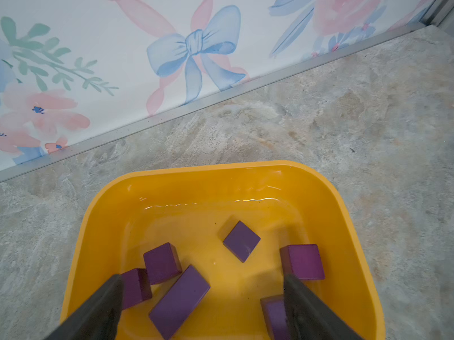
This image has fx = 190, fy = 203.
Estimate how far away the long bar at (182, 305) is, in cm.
17.2
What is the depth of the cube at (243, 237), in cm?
19.6
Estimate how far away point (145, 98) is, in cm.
31.4
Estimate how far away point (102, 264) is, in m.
0.20
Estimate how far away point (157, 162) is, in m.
0.28
